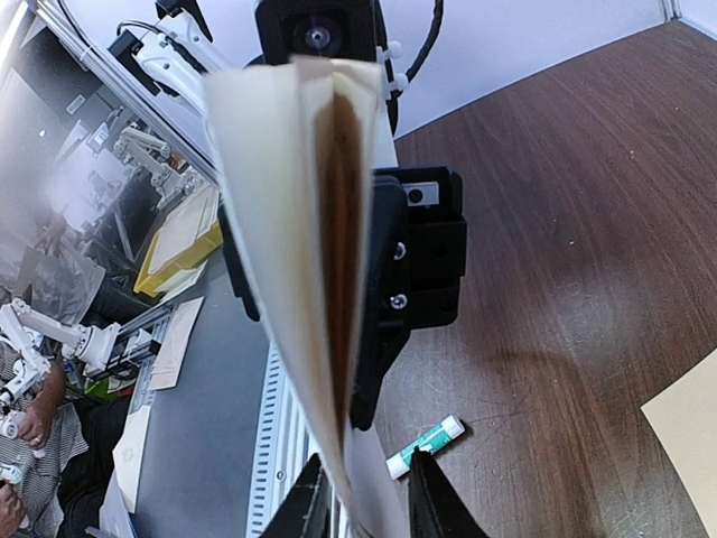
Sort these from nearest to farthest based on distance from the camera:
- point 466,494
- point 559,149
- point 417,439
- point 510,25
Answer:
point 466,494
point 417,439
point 559,149
point 510,25

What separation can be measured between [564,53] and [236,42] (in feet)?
1.96

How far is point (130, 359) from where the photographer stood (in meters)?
0.77

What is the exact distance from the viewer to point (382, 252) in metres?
0.11

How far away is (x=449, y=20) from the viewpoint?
539mm

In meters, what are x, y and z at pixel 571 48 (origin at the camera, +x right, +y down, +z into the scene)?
(0.385, -0.403, 0.552)

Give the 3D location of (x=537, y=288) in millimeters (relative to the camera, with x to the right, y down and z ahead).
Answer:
(172, 22, 351)

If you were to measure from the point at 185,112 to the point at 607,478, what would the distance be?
87.7cm

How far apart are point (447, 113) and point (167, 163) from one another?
3.654ft

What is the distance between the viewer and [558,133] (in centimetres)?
44.6

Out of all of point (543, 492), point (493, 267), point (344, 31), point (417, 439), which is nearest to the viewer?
point (344, 31)

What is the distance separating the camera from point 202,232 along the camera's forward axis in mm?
791

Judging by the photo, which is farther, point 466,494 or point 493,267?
point 493,267

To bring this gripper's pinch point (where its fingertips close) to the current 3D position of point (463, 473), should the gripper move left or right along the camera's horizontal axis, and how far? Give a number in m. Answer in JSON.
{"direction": "right", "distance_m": 0.084}

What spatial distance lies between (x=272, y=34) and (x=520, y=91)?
57.7cm

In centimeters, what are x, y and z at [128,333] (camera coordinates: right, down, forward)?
(-61.9, 17.6, 85.9)

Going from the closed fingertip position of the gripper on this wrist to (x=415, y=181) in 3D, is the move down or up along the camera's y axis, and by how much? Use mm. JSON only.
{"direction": "up", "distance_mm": 89}

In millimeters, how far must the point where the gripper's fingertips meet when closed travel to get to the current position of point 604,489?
246

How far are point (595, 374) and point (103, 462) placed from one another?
100.2 cm

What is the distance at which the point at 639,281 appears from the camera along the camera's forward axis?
0.29 meters

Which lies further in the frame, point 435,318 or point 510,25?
point 510,25

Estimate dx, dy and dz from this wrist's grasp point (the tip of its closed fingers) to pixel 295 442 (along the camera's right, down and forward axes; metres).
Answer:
(-0.082, 0.150, 0.314)

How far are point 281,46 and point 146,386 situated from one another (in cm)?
79.9

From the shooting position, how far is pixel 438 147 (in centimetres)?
58.1

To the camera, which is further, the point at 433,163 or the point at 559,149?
the point at 433,163

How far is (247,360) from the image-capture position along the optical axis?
0.54 metres

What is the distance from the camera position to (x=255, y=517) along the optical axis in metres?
0.37
